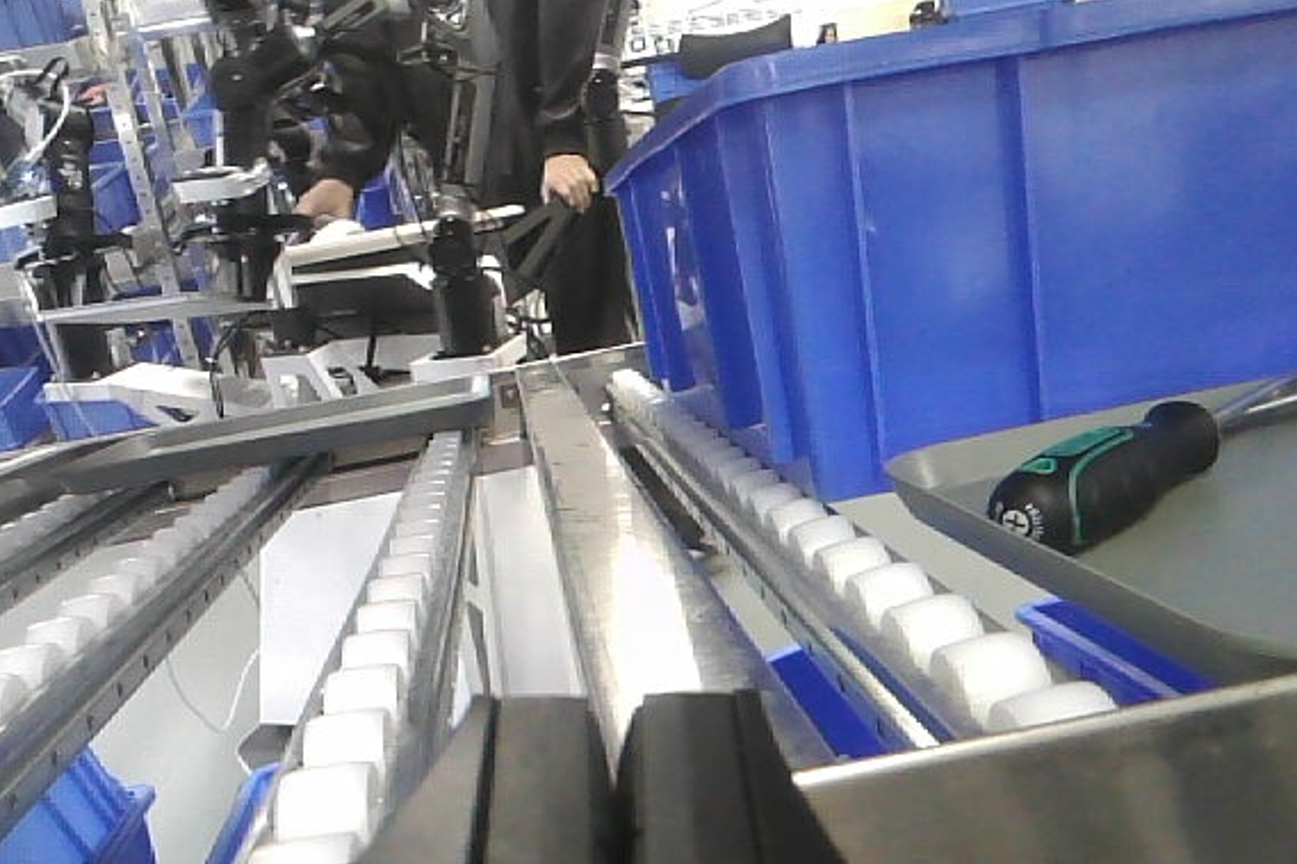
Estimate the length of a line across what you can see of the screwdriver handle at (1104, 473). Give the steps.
Actual size: about 3.0 cm
Opposite edges: (1085, 435), (1130, 524)
Size in the image = sqrt((1130 - 1085)^2 + (524 - 435)^2) = 100 px
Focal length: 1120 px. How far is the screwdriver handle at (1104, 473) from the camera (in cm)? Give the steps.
Distance = focal length * actual size / size in the image = 1120 * 3.0 / 100 = 33.6 cm
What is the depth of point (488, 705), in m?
0.108
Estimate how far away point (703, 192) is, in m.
0.518
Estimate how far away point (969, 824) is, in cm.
18.6
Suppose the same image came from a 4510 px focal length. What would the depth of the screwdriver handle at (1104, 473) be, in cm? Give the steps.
Distance = focal length * actual size / size in the image = 4510 * 3.0 / 100 = 135.3 cm
